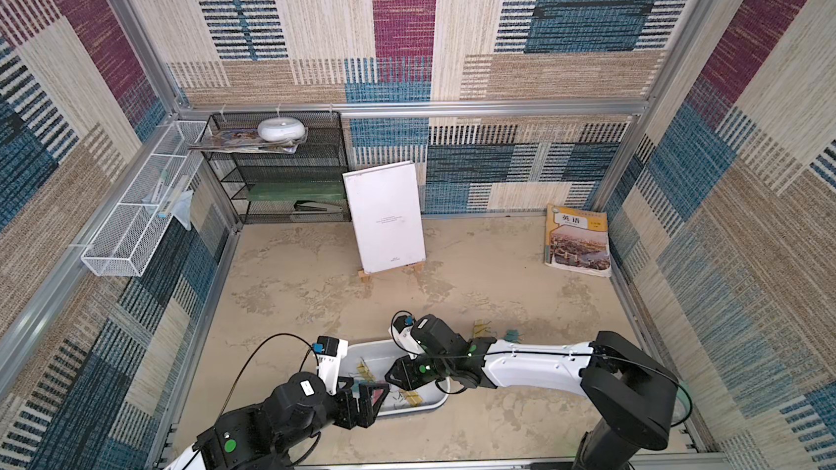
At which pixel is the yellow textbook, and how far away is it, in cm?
(577, 239), 114.8 cm
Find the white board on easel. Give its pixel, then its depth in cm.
(388, 226), 95.9 cm
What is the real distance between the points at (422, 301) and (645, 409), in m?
0.622
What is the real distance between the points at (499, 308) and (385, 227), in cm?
38.0
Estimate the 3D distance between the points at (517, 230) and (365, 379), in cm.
66.7
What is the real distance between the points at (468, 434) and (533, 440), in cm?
13.9
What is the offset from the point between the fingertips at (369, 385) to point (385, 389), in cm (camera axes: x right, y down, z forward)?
3.1, -0.8, -4.4
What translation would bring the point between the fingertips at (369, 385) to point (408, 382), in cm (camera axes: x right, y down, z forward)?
7.4, 0.4, 2.7
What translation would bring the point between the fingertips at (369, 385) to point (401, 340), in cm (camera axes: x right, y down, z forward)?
6.0, -6.4, 8.3
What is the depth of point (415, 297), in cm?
104.1
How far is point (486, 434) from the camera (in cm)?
82.3
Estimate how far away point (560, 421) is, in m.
0.837
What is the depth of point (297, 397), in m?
0.510
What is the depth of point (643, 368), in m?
0.484
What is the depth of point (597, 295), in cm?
104.5
